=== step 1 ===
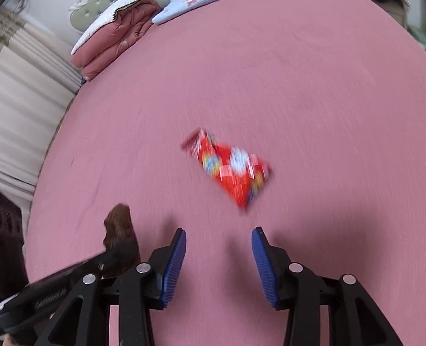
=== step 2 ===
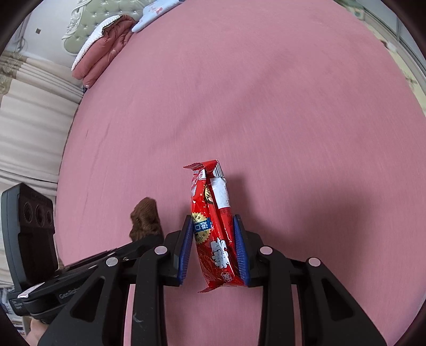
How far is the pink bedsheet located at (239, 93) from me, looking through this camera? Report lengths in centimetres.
about 18.3 cm
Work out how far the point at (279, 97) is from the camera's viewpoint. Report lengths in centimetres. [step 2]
about 15.7 cm
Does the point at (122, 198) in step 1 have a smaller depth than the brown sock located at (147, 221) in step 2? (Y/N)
N
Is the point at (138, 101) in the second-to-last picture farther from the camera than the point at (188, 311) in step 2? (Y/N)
Y
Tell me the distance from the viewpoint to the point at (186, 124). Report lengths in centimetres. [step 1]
about 26.2 cm
